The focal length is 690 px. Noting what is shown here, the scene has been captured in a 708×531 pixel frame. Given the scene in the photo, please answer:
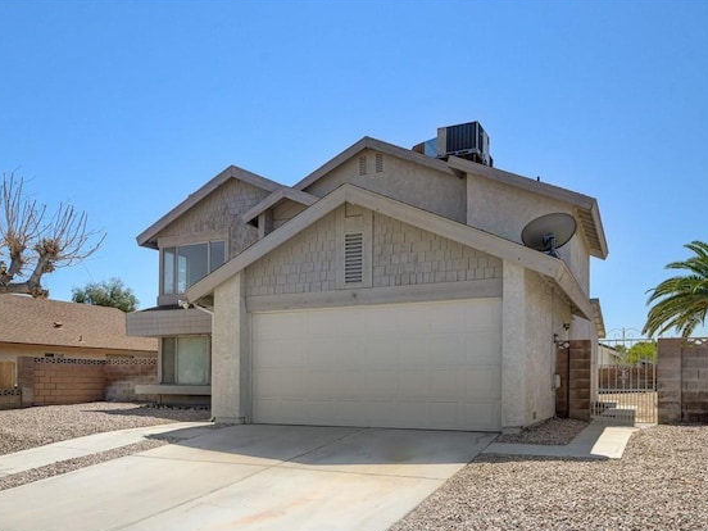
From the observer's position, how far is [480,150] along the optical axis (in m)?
19.8

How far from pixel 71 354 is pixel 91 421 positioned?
1417 cm

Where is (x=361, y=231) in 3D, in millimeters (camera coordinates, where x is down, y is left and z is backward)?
(-677, -138, -13646)

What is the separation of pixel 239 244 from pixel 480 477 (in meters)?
13.8

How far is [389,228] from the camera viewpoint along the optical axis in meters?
13.4

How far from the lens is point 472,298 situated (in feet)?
40.8

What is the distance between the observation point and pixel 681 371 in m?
15.5

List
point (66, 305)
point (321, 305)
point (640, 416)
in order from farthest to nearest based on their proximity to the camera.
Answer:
point (66, 305) > point (640, 416) > point (321, 305)

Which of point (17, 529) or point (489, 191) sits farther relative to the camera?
point (489, 191)

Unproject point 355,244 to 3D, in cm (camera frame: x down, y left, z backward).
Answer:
(-42, -4, -1370)

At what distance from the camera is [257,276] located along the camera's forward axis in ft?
48.2

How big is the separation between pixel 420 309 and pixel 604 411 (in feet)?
20.3

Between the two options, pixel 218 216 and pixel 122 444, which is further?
pixel 218 216

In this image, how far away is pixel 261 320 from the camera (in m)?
14.6

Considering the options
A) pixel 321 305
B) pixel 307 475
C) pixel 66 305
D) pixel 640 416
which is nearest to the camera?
pixel 307 475

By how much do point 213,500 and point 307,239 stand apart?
690cm

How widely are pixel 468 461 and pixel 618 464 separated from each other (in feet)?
6.44

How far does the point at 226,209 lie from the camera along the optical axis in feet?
70.6

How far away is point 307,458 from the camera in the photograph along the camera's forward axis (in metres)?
10.5

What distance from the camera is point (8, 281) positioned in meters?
13.0

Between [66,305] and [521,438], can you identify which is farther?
[66,305]

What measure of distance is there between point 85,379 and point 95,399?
2.94 feet

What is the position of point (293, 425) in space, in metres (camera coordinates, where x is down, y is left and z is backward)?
(3.25, 1.24, -13.89)
